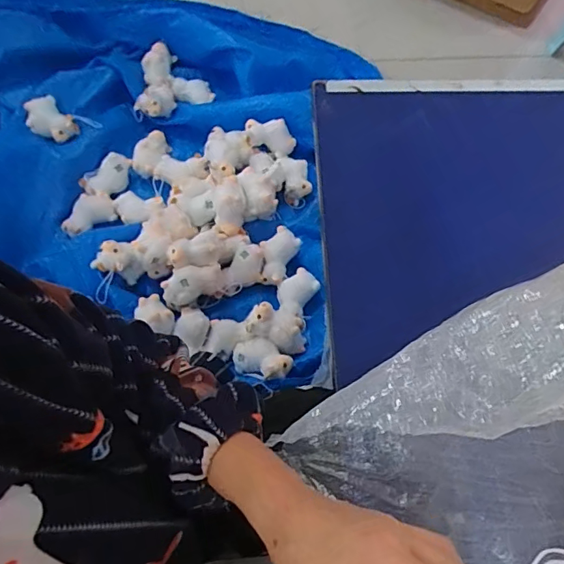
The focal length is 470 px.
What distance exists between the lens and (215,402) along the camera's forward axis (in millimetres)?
340

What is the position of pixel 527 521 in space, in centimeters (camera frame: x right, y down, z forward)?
(18.0, 17.6, 34.8)

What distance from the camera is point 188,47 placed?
3.676 feet

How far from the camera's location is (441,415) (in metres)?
0.32

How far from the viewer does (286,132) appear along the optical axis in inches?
43.23

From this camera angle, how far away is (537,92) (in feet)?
1.80

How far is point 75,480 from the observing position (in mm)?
270

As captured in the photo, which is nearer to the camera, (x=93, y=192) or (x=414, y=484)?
(x=414, y=484)

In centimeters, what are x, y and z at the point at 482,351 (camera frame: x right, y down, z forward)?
(13.5, 4.7, 31.8)

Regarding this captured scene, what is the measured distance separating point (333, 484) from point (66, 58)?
1.05 meters

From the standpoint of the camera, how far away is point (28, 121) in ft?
3.23

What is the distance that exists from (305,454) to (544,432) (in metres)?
0.19

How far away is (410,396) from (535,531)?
0.454 ft

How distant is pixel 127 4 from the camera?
103.9 cm

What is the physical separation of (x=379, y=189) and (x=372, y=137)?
7.6 centimetres

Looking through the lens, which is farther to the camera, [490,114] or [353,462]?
[490,114]

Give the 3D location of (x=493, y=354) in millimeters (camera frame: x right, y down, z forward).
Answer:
(140, 48, 314)

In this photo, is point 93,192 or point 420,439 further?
point 93,192

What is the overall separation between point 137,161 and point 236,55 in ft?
1.20

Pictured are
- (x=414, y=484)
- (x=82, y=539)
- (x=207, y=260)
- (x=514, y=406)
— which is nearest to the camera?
(x=82, y=539)

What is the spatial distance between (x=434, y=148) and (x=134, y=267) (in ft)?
1.93

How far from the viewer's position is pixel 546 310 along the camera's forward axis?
0.31m

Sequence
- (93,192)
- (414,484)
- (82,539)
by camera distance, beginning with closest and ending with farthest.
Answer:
(82,539)
(414,484)
(93,192)
